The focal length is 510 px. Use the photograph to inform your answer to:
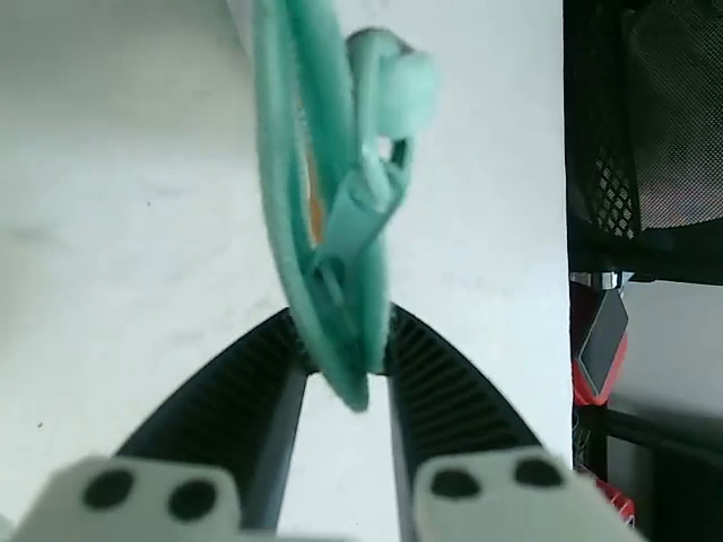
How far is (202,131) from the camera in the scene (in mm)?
264

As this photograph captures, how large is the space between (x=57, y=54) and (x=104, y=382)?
14.4 centimetres

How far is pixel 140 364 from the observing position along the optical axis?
0.789 feet

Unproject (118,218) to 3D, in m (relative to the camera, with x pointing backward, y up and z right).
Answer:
(-0.235, 0.024, -0.117)

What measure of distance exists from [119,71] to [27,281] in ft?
0.34

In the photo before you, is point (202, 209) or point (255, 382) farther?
point (202, 209)

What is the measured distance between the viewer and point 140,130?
0.794ft

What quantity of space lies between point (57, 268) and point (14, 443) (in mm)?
73

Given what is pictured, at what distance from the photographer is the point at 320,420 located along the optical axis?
31.0 centimetres

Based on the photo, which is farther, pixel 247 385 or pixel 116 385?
pixel 116 385

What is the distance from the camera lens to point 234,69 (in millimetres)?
276

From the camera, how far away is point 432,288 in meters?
0.39

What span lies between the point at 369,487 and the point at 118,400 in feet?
0.57

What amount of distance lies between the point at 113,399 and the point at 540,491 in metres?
0.21

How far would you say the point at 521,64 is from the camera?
49.4cm

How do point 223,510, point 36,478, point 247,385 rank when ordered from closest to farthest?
point 223,510, point 247,385, point 36,478

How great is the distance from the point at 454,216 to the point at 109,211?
258 millimetres

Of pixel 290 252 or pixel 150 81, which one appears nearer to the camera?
pixel 290 252

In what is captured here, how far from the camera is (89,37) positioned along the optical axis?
0.745ft

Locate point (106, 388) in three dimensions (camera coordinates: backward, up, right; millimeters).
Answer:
(-230, -53, -119)

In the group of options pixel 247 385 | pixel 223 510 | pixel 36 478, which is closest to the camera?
pixel 223 510

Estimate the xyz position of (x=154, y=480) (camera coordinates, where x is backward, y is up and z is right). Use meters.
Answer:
(-0.079, -0.032, -0.034)

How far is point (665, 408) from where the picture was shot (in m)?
1.78
